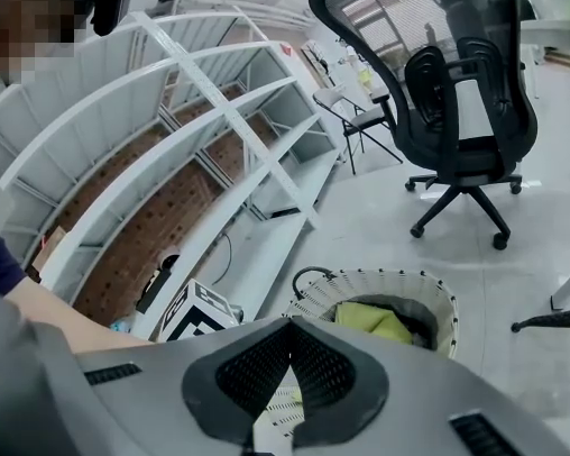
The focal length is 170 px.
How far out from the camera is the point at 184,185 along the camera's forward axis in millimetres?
1220

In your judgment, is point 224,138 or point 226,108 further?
point 224,138

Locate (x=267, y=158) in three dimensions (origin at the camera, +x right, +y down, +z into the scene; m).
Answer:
(-0.107, -0.419, 0.989)

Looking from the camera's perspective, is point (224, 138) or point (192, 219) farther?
point (224, 138)

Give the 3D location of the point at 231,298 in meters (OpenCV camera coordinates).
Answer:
(-0.338, 0.439, 0.997)

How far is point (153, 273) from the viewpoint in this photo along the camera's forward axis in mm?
1020

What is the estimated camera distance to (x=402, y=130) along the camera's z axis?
443 millimetres

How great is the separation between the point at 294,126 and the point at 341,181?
857mm

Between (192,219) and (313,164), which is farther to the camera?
(313,164)

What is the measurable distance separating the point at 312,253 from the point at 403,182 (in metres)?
0.79

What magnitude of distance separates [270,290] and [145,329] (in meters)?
0.74

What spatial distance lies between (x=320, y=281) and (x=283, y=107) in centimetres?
189.1

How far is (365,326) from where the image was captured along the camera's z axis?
15.19 inches

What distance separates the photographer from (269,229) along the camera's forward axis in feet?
4.33

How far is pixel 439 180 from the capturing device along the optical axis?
614mm

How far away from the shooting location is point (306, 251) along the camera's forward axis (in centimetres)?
114.0

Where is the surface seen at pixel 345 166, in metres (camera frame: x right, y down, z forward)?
(0.626, -0.647, 1.670)

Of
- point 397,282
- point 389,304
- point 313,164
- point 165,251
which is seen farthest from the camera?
point 313,164

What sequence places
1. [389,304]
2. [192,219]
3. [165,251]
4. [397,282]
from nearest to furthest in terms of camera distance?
[397,282] < [389,304] < [165,251] < [192,219]

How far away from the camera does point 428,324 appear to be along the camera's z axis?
31.7cm

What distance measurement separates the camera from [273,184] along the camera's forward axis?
1772 millimetres

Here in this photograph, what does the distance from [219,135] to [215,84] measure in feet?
1.72

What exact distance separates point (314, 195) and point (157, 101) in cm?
133.1
